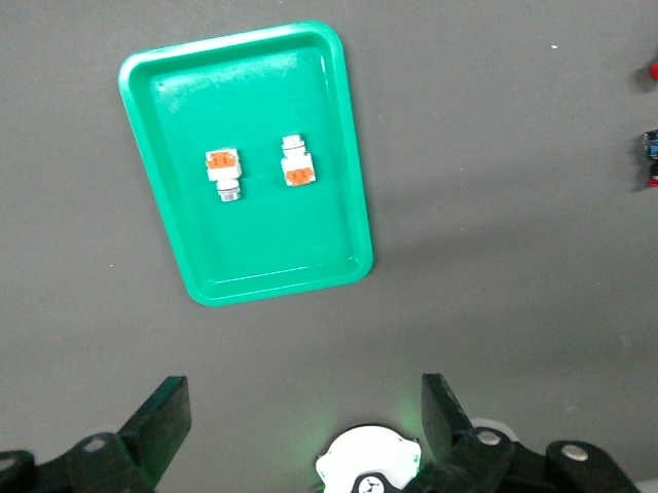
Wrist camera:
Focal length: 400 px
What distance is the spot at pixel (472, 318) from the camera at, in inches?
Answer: 24.5 inches
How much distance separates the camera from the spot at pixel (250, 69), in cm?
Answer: 48.5 centimetres
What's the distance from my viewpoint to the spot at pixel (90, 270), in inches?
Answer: 22.3 inches
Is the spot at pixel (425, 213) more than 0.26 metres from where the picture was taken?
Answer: Yes
